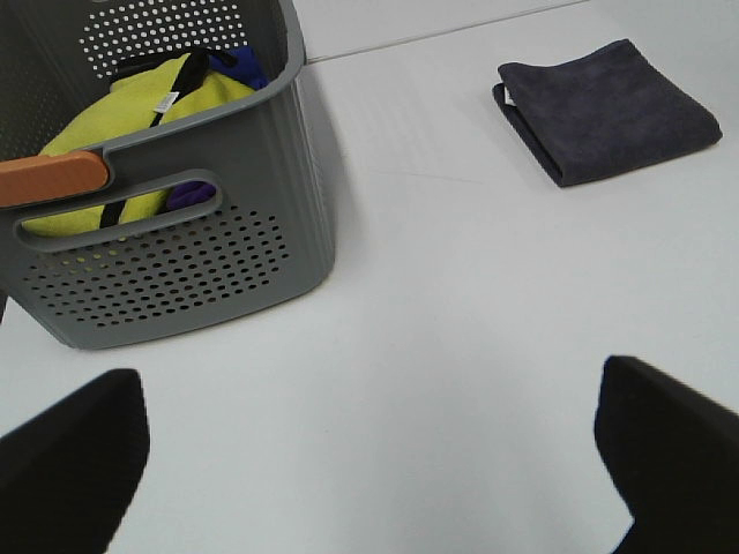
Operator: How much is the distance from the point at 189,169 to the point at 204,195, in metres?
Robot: ~0.086 m
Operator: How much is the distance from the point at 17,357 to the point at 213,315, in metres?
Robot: ~0.160 m
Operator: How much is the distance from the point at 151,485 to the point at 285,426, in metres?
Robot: ~0.090 m
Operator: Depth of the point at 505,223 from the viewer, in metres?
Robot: ~0.472 m
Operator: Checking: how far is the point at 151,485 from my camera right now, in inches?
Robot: ~14.4 in
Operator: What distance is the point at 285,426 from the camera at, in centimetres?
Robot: ~38.0 cm
